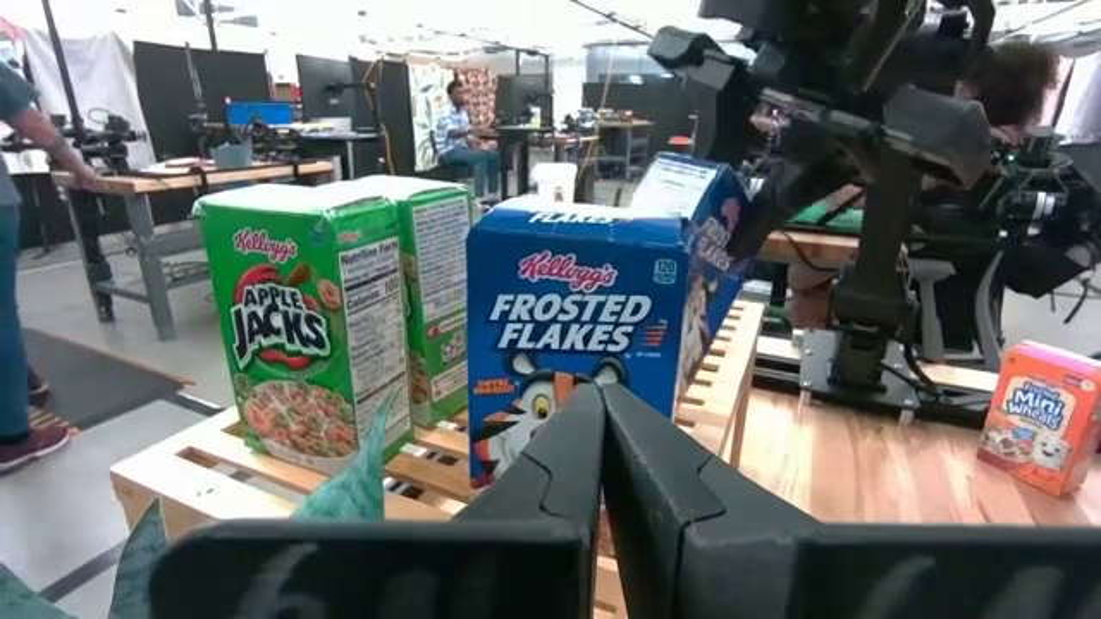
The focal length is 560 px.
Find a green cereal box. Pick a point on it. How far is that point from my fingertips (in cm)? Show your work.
Where the fingertips would meet: at (605, 410), depth ≈ 11.0 cm
Green cereal box: at (303, 248), depth ≈ 22.0 cm
Ahead = object depth - fingertip depth = 22.0 - 11.0 = 11.0 cm
Right of the fingertips ≈ -10.9 cm
Down from the fingertips ≈ -4.5 cm
Straight-line distance = √(ahead² + right² + down²) = √(11.0² + (-10.9)² + (-4.5)²) = 16.1 cm
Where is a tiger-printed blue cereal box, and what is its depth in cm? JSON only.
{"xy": [594, 282], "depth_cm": 18.2}
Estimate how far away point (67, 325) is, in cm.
314.4
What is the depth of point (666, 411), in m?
0.191
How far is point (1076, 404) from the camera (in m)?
0.487
